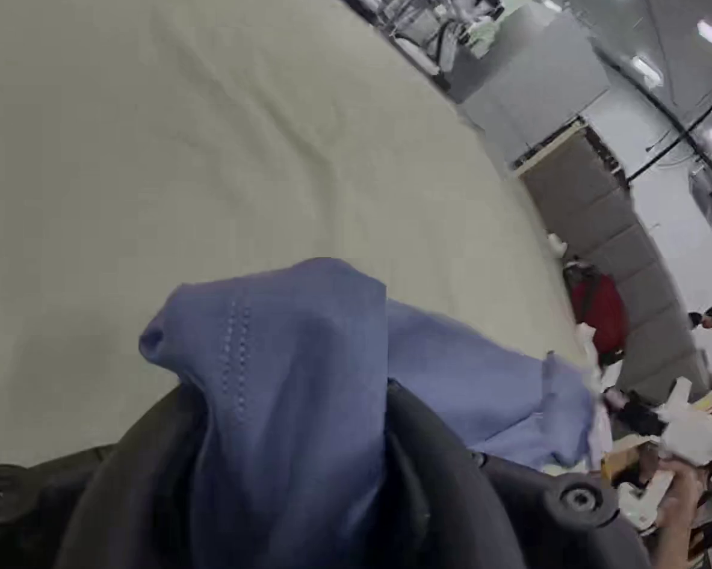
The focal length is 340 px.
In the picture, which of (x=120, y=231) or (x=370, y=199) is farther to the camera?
(x=370, y=199)

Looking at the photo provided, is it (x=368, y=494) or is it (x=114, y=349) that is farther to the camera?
(x=114, y=349)

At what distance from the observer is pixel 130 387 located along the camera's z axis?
0.11 meters

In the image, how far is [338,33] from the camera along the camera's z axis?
517 mm

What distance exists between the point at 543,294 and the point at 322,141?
649mm

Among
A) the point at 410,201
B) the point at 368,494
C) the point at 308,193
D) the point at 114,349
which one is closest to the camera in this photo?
the point at 368,494

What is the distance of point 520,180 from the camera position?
1.35 meters

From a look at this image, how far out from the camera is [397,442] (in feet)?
0.26

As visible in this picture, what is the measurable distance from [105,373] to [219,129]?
164 millimetres

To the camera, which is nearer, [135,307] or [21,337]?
[21,337]

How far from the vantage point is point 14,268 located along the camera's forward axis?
0.08m

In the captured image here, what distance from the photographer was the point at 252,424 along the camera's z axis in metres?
0.08

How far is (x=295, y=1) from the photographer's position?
1.486ft

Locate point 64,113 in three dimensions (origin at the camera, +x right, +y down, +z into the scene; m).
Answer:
(-0.144, -0.081, 0.112)

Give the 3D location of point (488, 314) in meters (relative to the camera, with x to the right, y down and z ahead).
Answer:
(0.158, 0.039, 0.395)

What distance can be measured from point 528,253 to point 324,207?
68.4 centimetres

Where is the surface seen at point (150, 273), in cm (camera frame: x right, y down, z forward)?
(-8.7, -0.2, 12.8)

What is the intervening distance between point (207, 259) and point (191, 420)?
3.78 inches

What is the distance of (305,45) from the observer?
14.50 inches

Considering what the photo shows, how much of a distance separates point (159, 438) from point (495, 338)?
38.1 cm

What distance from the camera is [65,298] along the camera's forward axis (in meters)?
0.10

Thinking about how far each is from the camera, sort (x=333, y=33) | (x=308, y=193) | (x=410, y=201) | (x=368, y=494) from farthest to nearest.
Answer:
(x=333, y=33) → (x=410, y=201) → (x=308, y=193) → (x=368, y=494)

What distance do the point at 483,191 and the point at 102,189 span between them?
27.48 inches
